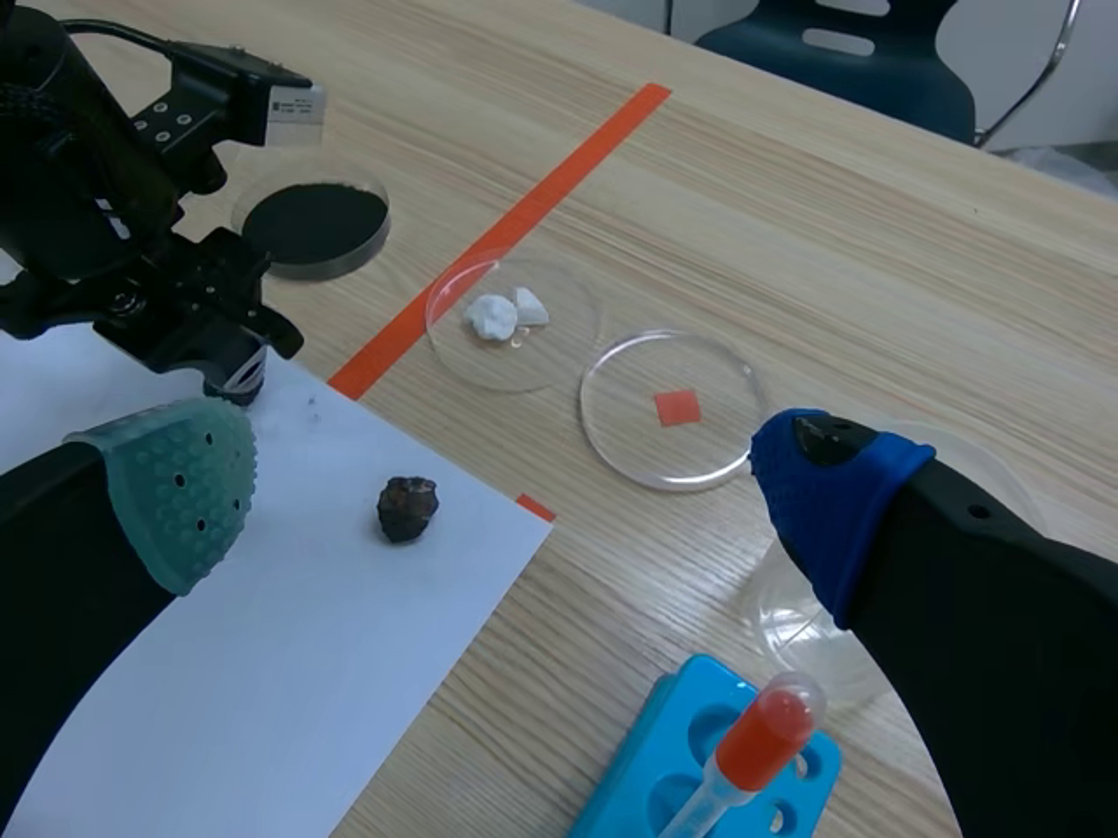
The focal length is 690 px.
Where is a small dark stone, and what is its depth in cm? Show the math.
Location: (406, 507)
Endpoints: (407, 479), (407, 540)
Size in pixels = 540 − 479 = 61 px
True size ≈ 2.6 cm
Depth = focal length × true size ÷ size in pixels = 690 × 2.6 ÷ 61 = 29.4 cm
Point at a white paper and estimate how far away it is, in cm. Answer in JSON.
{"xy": [250, 714], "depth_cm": 25.7}
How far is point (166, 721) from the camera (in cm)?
25.5
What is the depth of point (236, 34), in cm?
50.6
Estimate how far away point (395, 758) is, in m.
0.251
